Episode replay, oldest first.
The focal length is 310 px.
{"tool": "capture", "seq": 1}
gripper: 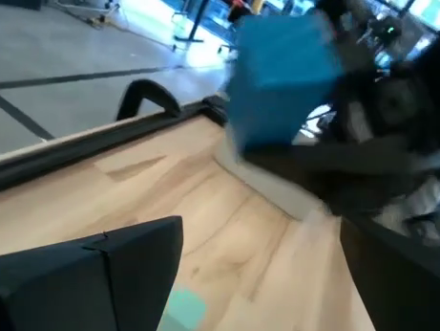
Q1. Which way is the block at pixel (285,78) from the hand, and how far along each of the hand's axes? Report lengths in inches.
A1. 0.3 in to the right / 2.0 in up / 0.4 in forward

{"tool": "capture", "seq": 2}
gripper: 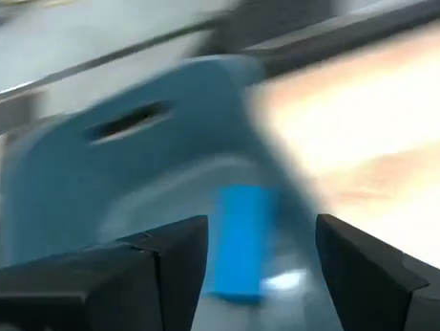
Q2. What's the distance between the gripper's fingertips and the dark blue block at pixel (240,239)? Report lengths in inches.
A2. about 2.8 in

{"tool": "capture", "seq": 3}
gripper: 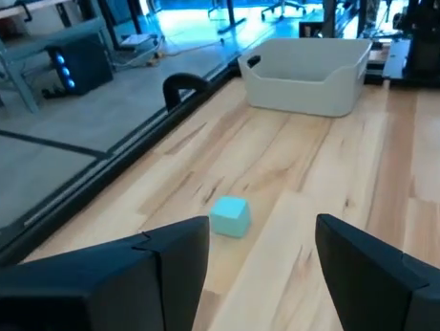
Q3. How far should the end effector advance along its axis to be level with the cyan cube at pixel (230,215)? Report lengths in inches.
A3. about 7.0 in

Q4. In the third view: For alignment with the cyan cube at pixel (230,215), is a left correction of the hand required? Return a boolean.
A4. true

